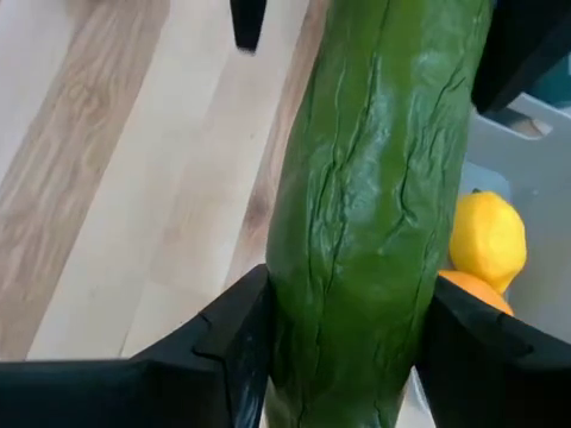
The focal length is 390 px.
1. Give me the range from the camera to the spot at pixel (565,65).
Roughly 29.1 cm from the viewpoint.
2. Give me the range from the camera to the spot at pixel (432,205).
Roughly 7.9 cm from the viewpoint.
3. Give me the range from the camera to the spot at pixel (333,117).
Roughly 8.2 cm from the viewpoint.
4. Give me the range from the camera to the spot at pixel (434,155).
Roughly 7.8 cm from the viewpoint.
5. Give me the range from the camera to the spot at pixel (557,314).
Roughly 25.5 cm from the viewpoint.
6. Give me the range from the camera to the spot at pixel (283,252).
Roughly 9.0 cm from the viewpoint.
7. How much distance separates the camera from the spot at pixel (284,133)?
27.4 cm.
